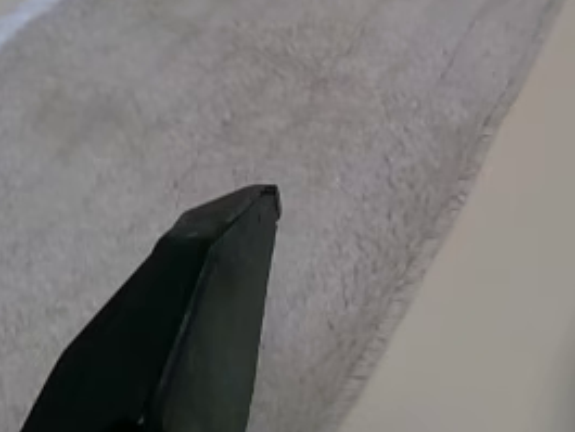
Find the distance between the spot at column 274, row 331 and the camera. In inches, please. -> 6.9 inches
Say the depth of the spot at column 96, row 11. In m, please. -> 0.239 metres
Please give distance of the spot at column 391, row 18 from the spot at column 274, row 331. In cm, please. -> 9.6 centimetres
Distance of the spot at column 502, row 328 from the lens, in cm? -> 17.2 centimetres
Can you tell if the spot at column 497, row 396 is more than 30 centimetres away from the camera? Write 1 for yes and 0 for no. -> 0
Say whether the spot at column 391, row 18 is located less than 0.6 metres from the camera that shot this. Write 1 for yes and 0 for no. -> 1
